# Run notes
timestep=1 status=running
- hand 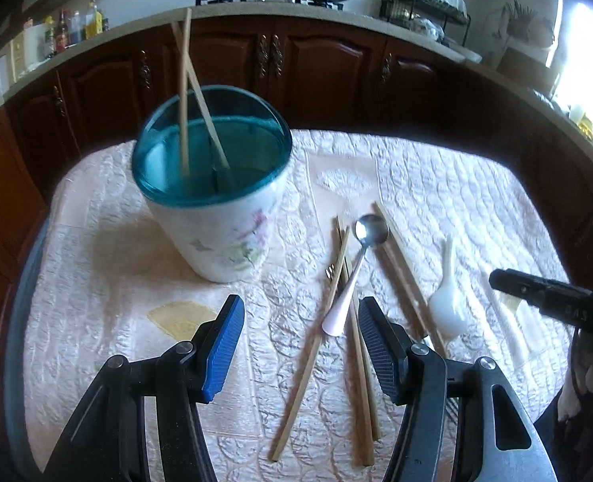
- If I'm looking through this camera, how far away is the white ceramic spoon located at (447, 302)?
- 22 centimetres
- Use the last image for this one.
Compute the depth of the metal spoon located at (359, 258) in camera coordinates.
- 25 centimetres
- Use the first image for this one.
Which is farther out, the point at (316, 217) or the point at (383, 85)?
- The point at (383, 85)
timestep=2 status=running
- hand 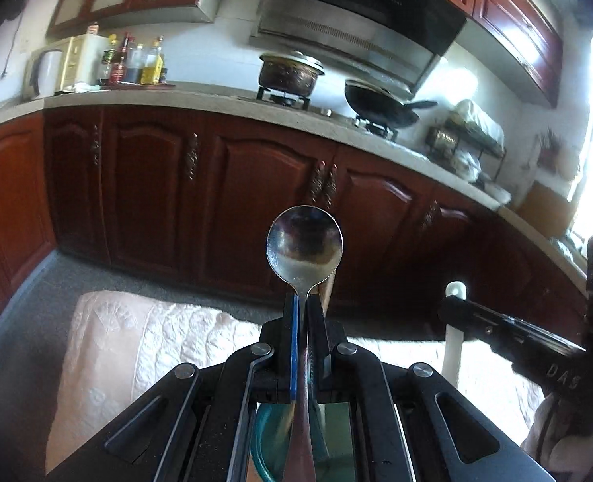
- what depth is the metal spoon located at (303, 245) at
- 12 centimetres
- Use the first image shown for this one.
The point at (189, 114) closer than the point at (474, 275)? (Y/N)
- Y
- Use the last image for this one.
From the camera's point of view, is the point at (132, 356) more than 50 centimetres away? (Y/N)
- N
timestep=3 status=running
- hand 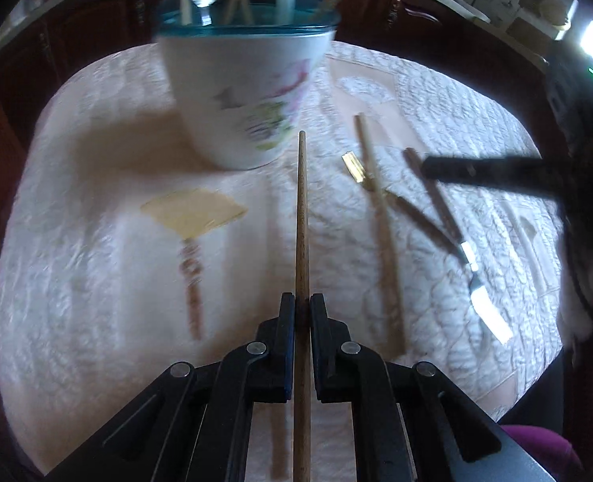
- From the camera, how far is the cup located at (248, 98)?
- 12 centimetres
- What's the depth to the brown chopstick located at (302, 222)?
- 16 centimetres
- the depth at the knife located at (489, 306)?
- 16 centimetres
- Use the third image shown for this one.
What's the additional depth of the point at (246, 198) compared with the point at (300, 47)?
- 7 centimetres
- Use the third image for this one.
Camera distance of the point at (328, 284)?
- 15 centimetres
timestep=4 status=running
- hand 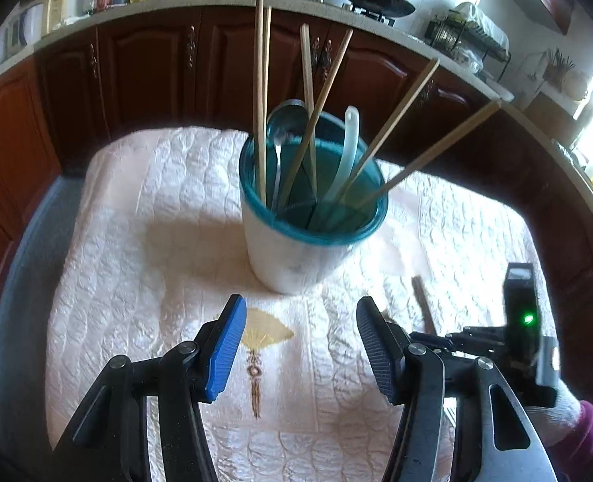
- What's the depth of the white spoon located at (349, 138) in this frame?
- 19 centimetres
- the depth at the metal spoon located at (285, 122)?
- 18 centimetres
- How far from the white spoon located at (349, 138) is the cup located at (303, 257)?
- 11 centimetres
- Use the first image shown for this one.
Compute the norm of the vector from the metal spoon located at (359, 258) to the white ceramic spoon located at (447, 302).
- 11 centimetres
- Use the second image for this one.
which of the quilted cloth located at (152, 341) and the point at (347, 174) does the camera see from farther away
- The point at (347, 174)
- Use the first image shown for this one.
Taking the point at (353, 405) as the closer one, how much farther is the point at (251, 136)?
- 3 centimetres
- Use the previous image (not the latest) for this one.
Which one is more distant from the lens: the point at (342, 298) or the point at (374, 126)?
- The point at (374, 126)
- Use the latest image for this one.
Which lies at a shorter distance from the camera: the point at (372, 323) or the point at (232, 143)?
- The point at (372, 323)
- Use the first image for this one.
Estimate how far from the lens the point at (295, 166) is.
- 30 centimetres
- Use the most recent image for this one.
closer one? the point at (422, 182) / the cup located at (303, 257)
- The cup located at (303, 257)
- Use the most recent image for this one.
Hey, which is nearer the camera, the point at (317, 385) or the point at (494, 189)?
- The point at (317, 385)
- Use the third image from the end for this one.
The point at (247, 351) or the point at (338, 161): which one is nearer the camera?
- The point at (247, 351)
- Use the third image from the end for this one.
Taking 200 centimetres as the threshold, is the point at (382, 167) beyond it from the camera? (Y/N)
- N
